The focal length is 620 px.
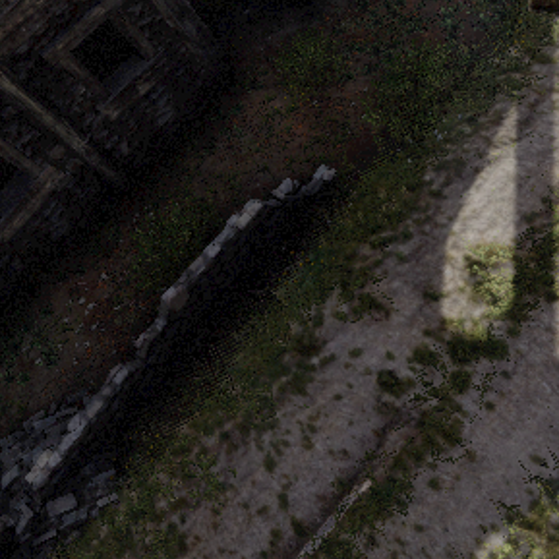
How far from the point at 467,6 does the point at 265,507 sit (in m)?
7.96

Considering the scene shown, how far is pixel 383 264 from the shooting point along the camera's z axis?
25.5 ft

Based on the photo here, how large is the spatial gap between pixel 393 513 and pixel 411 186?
4.22 metres

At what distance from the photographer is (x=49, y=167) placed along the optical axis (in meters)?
9.29

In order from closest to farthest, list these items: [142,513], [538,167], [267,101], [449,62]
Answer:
[142,513] < [538,167] < [449,62] < [267,101]

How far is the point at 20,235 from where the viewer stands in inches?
376

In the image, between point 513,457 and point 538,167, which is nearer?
point 513,457

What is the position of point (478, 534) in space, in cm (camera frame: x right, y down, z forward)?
(196, 252, 586)

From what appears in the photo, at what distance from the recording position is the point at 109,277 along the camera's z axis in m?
9.55

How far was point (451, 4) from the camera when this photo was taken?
9916mm

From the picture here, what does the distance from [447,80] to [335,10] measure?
3.06 m

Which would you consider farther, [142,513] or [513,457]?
[142,513]

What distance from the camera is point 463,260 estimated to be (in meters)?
7.43

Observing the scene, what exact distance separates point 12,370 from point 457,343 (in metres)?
6.46

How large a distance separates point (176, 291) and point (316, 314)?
1.77m

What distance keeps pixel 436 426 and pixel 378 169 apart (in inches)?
149

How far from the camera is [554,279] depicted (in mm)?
6936

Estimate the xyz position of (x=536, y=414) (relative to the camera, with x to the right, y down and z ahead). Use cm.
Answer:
(266, 141, 624)

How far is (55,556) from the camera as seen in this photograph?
7397 mm

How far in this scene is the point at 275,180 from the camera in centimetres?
937

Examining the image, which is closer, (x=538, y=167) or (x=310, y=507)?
(x=310, y=507)

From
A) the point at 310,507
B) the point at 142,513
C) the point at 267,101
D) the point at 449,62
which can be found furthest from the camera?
the point at 267,101

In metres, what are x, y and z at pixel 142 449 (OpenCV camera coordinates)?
(-1.75, 2.20, 7.79)
